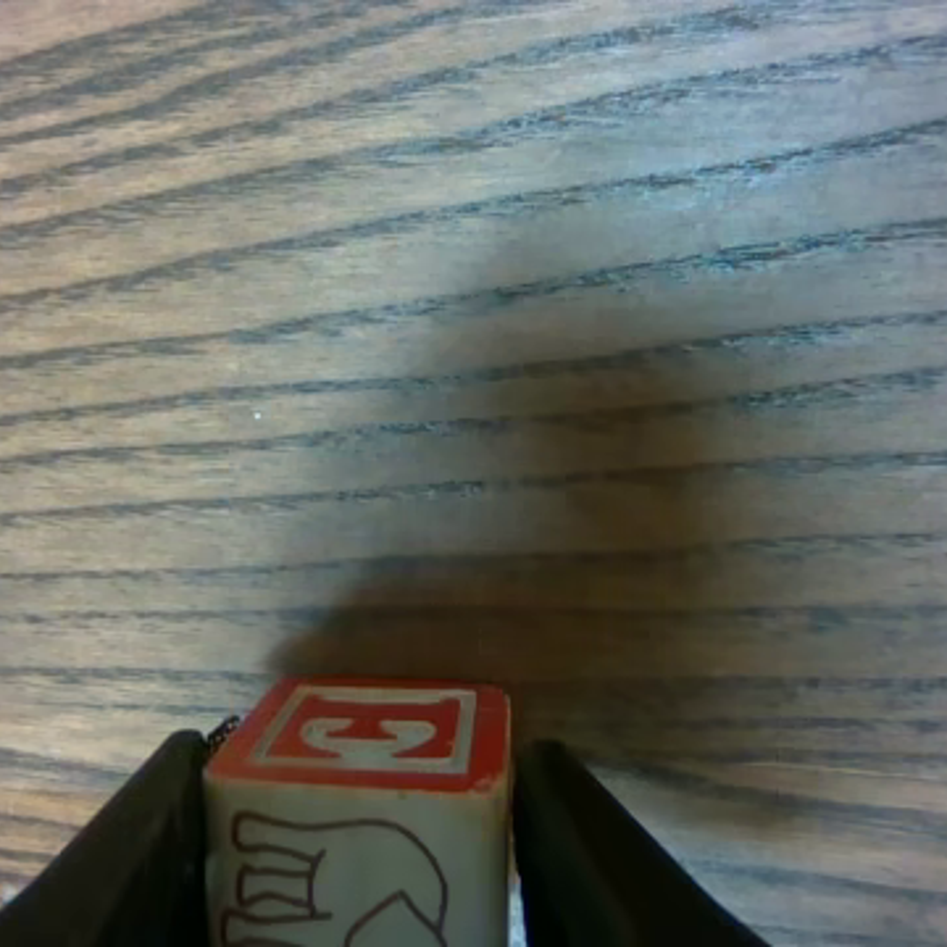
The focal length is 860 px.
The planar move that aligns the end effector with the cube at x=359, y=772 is 0.1 inches to the left and 0.4 inches up.
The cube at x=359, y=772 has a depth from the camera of 3.2 inches.
